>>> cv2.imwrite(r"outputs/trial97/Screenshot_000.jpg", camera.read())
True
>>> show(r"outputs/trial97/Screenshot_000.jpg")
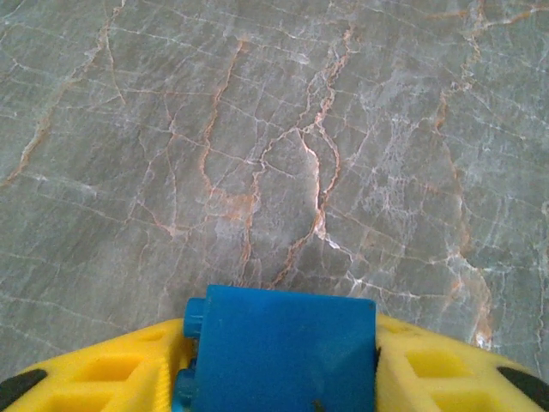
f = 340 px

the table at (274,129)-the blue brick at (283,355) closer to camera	the blue brick
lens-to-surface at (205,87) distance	4.8 inches
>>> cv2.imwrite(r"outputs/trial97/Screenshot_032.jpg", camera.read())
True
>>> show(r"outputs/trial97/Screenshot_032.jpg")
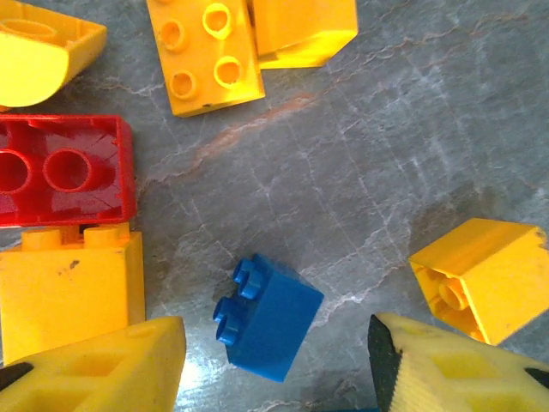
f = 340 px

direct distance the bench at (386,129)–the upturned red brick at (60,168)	4.8 inches
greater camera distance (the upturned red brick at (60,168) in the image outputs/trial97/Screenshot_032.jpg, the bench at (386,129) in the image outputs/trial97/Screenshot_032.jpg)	the bench
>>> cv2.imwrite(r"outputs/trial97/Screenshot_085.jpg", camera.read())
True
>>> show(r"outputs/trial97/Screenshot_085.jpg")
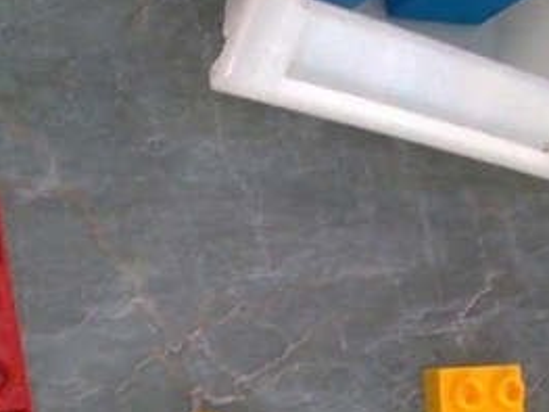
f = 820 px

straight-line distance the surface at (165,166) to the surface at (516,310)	4.9 inches
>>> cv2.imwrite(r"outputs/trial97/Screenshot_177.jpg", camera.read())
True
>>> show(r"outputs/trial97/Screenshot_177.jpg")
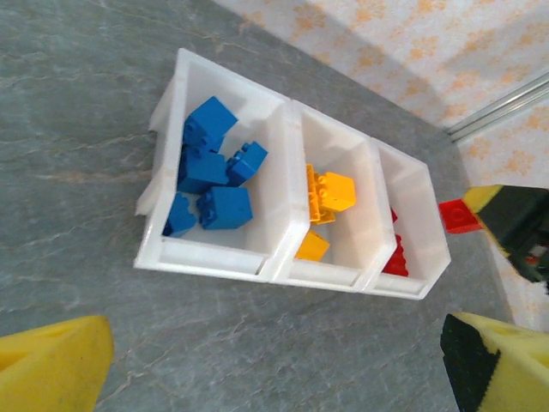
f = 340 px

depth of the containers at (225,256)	11.0 inches
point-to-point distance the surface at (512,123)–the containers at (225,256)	29.4 inches
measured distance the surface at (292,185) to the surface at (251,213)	1.9 inches
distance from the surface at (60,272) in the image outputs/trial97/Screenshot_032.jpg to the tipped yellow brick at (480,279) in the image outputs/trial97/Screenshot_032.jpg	5.4 inches
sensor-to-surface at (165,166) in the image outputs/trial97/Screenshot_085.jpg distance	8.8 inches
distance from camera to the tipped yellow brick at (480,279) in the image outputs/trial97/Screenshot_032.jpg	4.8 inches
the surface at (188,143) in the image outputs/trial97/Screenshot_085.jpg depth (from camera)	9.0 inches
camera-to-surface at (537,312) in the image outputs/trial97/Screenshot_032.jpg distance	5.0 inches
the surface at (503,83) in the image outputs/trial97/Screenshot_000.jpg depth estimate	5.7 inches
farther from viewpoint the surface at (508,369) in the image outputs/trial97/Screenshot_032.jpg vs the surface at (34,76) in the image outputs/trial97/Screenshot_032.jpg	the surface at (34,76) in the image outputs/trial97/Screenshot_032.jpg
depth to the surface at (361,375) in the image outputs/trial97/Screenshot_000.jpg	2.8 inches
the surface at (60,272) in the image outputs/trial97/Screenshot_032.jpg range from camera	3.6 inches
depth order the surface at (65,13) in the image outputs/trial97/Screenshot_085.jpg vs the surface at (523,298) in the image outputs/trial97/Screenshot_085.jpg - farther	the surface at (523,298) in the image outputs/trial97/Screenshot_085.jpg
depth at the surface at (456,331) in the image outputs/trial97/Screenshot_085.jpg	10.0 inches
